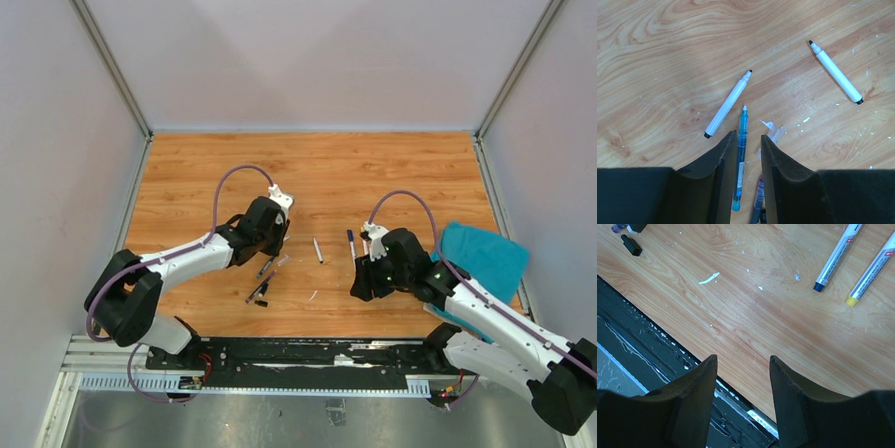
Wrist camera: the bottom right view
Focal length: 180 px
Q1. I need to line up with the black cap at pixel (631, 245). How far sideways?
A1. 6.2 inches to the left.

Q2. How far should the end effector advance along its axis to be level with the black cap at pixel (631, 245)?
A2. 7.3 inches.

